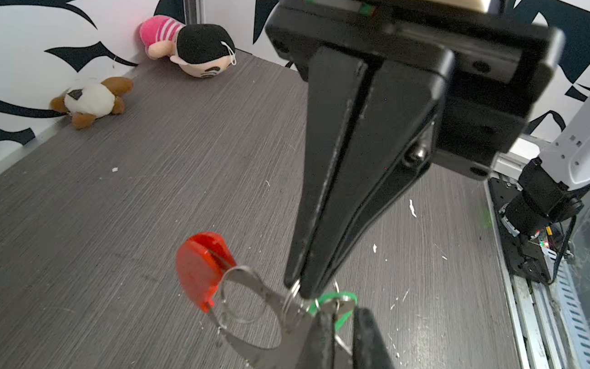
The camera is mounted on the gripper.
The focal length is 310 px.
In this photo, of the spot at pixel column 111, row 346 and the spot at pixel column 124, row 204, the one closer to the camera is the spot at pixel column 111, row 346.
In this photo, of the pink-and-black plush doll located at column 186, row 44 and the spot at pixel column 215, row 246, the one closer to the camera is the spot at pixel column 215, row 246.
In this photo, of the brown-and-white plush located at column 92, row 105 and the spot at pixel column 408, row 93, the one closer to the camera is the spot at pixel column 408, row 93.
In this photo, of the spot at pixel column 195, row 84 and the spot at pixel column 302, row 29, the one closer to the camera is the spot at pixel column 302, row 29.
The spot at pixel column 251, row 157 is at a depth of 53.2 centimeters.
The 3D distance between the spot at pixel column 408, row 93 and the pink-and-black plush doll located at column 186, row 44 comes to 58.4 centimeters.
